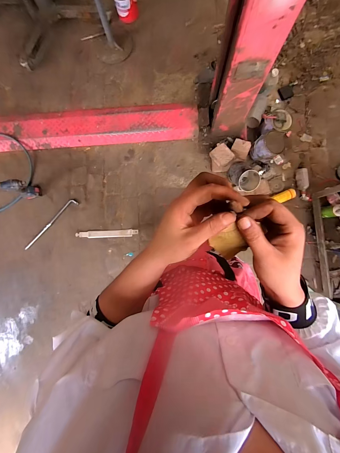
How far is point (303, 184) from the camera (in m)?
1.437
